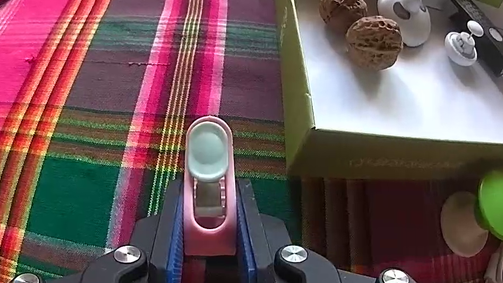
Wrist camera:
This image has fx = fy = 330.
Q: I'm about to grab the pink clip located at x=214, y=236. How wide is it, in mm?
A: Looks like 17 mm.
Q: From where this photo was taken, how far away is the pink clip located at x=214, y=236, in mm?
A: Roughly 99 mm.
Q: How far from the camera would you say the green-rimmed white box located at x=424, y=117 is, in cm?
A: The green-rimmed white box located at x=424, y=117 sits about 15.0 cm away.
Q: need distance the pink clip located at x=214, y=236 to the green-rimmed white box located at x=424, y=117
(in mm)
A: 129 mm
